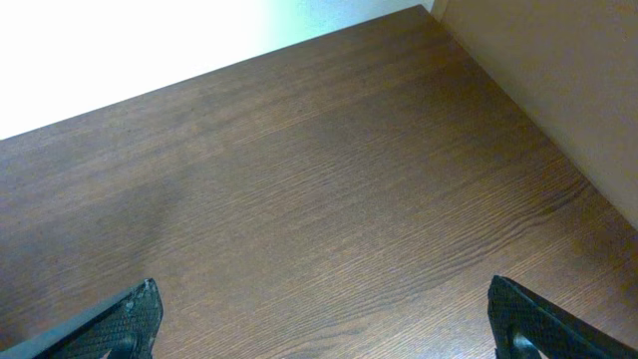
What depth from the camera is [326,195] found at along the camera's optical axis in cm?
41.2

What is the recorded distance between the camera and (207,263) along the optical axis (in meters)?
0.370

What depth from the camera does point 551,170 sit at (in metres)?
0.440

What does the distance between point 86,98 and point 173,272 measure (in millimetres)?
277

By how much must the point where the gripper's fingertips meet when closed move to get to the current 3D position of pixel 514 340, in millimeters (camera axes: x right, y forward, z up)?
(48, -18, -4)

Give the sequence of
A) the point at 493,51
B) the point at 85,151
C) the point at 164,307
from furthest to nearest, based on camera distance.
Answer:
1. the point at 493,51
2. the point at 85,151
3. the point at 164,307

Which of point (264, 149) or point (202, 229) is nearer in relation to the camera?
point (202, 229)

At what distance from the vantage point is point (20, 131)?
435 millimetres

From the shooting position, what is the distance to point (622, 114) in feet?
1.260

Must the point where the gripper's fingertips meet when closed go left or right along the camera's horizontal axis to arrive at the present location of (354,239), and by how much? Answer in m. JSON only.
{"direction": "right", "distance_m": 0.046}

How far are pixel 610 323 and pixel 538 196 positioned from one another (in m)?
0.155

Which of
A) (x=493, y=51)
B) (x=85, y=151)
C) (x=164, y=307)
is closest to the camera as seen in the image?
(x=164, y=307)

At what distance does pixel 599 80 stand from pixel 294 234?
419mm

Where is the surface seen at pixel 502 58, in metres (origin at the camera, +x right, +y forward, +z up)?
(0.291, 0.500, 0.187)

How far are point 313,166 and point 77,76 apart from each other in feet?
1.062

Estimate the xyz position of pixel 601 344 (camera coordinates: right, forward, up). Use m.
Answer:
(0.054, 0.061, -0.031)

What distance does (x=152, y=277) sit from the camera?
0.361 m

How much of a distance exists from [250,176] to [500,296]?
0.365m

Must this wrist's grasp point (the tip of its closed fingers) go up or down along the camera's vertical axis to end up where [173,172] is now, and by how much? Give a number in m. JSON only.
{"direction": "up", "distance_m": 0.043}

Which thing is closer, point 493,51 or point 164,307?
point 164,307

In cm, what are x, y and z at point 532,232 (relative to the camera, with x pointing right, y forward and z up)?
(26.9, 39.8, -6.8)

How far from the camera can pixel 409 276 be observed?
0.370m

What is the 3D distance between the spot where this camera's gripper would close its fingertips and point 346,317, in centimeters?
28.1

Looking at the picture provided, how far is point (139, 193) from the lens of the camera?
0.405 meters

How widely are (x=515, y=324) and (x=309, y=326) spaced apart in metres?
0.299

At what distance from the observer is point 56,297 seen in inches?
13.70
